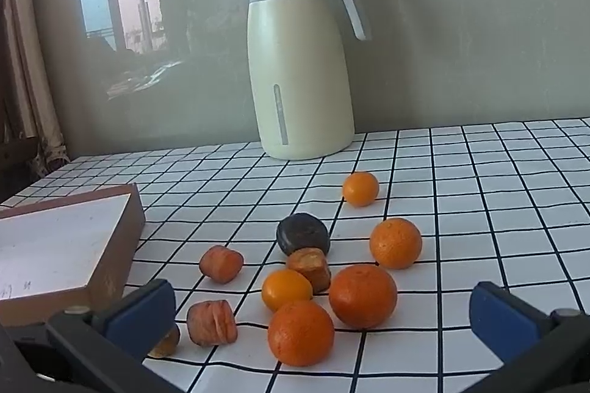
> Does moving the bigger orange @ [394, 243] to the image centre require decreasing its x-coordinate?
yes
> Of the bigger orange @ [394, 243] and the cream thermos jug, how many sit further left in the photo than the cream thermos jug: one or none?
none
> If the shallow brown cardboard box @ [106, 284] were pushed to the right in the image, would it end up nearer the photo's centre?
yes
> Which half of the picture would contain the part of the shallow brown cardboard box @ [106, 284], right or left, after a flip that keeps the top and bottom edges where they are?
right
